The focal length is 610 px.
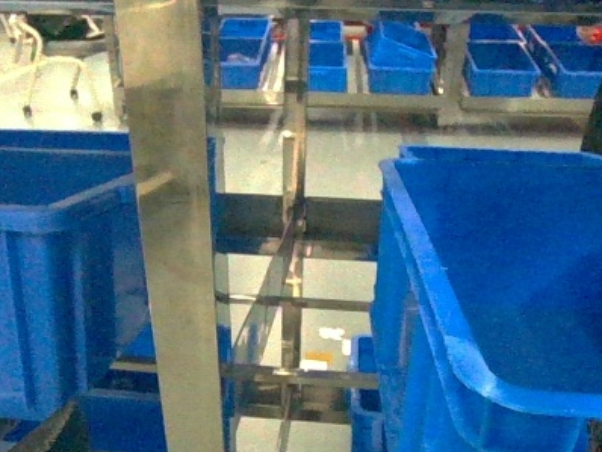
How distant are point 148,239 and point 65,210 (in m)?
0.143

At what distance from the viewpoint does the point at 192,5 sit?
10.67 inches

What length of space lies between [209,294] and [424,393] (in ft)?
0.421

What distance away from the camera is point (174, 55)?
0.279 meters

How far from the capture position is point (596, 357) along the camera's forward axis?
0.586 metres

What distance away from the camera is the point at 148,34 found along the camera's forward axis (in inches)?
10.88

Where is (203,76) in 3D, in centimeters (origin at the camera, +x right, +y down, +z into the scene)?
(-4.4, -6.7, 28.3)

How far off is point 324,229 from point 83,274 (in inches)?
27.95

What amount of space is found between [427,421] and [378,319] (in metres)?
0.273

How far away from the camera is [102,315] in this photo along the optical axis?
0.515m

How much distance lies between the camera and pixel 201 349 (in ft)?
1.127

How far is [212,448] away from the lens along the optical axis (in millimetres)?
375

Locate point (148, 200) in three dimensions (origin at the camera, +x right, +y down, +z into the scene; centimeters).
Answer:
(-7.6, -1.3, 30.9)

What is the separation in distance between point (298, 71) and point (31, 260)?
2.219 ft

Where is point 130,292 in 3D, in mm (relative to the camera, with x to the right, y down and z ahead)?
(-160, 63, 576)

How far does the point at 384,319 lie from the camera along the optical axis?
0.538 meters

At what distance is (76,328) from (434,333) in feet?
0.996

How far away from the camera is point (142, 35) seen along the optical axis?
0.277 meters
